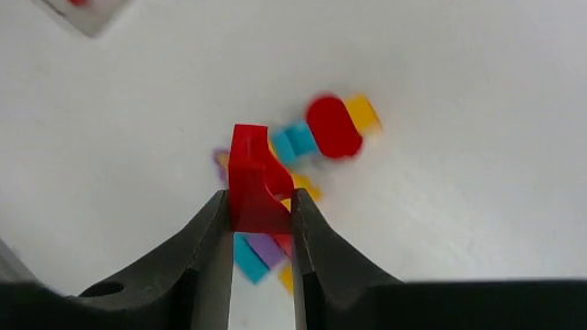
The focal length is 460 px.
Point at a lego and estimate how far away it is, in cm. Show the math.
Position in the image: (360, 107)
Edge pixels: (353, 95), (371, 132)
Size in the image = sqrt((371 - 353)^2 + (132 - 95)^2) = 41 px
Physical size: about 3.6 cm
Distance = focal length * physical size / size in the image = 460 * 3.6 / 41 = 40.4 cm
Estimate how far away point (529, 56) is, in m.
0.466
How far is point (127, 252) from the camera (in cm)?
47.0
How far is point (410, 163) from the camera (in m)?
0.458
